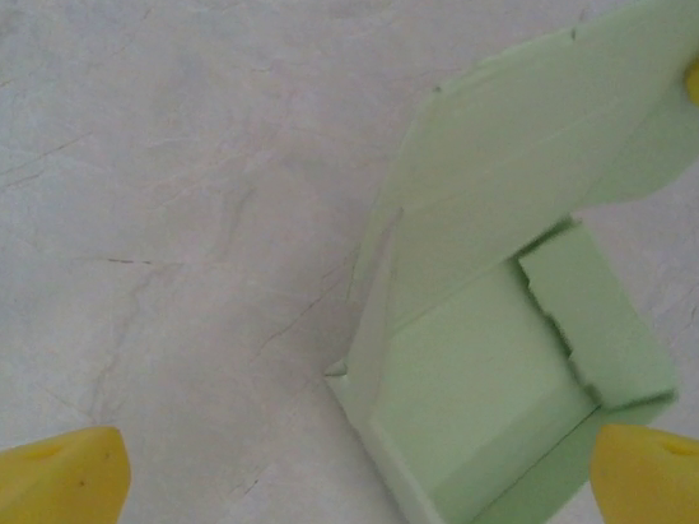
Measured from the camera, the paper box at column 495, row 376 is 26.9 centimeters away.
The distance from the surface at column 569, row 474 to the paper box at column 495, row 376 is 6.1 centimeters.
From the camera's viewpoint, the farther of the surface at column 245, row 426 and the surface at column 582, row 523 is the surface at column 582, row 523.
The scene depth at the surface at column 308, row 511 is 22.5 centimeters.
Depth-wise, of the surface at column 569, row 474 and the surface at column 677, row 291, the nearer is the surface at column 569, row 474.
